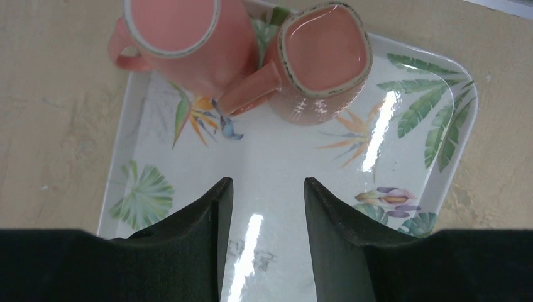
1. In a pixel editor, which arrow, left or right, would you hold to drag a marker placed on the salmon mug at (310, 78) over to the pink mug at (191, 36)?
Left
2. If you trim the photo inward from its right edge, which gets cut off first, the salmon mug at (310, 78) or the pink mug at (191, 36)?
The salmon mug
